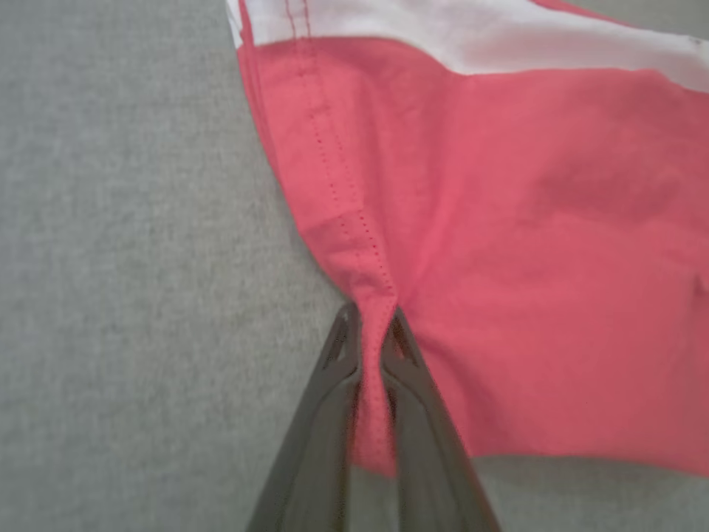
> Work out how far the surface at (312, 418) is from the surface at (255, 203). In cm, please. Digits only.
6.6
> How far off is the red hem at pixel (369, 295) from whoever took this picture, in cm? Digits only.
9.7
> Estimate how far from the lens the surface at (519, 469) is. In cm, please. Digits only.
10.2
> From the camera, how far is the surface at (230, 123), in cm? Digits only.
11.5
